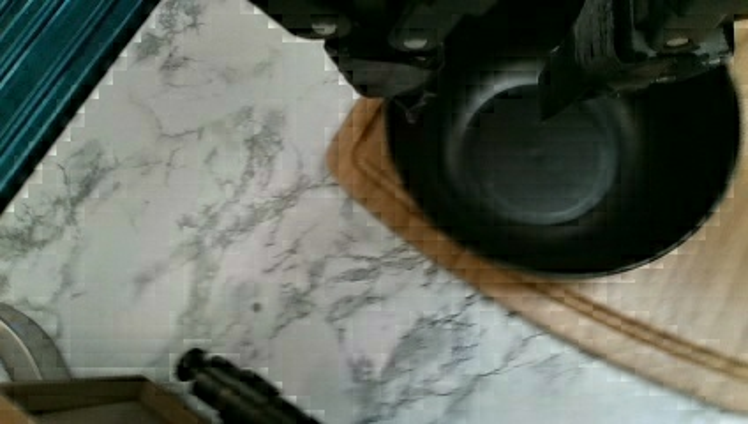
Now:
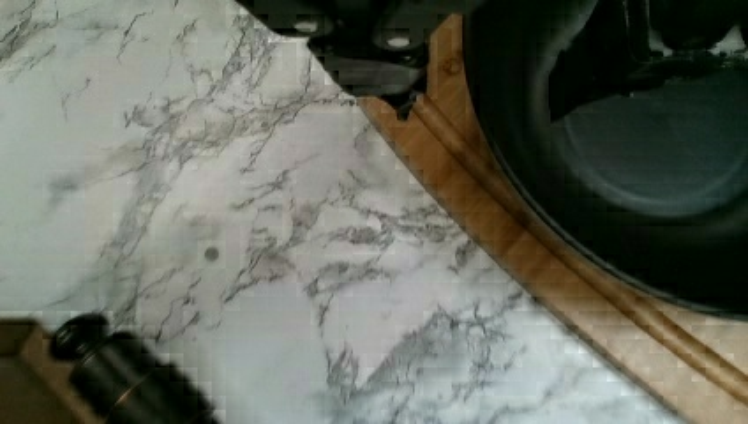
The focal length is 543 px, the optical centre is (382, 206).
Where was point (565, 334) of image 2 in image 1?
[509, 316]
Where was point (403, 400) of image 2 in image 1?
[407, 382]
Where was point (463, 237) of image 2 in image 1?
[427, 263]
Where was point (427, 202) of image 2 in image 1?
[398, 243]
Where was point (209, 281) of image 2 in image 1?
[257, 327]
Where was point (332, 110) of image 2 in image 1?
[321, 192]
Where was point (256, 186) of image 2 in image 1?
[278, 254]
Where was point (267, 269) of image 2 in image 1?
[296, 310]
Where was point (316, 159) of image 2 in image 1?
[317, 227]
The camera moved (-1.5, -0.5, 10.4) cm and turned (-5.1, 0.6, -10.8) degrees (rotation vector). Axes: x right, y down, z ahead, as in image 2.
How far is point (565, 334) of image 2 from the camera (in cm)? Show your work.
In image 1: (509, 316)
Lens distortion: small
With the camera's turn undone = (509, 316) rotated by (5.1, -0.6, 10.8) degrees = (483, 287)
Disparity in x = 483 − 565 = -82 px
Pixels from centre = 483 − 382 = 101 px
Depth = (focal length × move right − pixels from centre × move ahead) / disparity = (543 × (-1.5) − 101 × 10.4) / (-82) = (-814.5 − 1050.4) / (-82) = -1864.9 / (-82) = 22.7 cm
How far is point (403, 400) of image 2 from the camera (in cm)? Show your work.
In image 1: (407, 382)
Lens distortion: small
With the camera's turn undone = (407, 382) rotated by (5.1, -0.6, 10.8) degrees = (373, 331)
Disparity in y = 331 − 400 = -69 px
Pixels from centre = 331 − 206 = 125 px
Depth = (focal length × move down − pixels from centre × move ahead) / disparity = (543 × (-0.5) − 125 × 10.4) / (-69) = (-271.5 − 1300) / (-69) = -1571.5 / (-69) = 22.8 cm
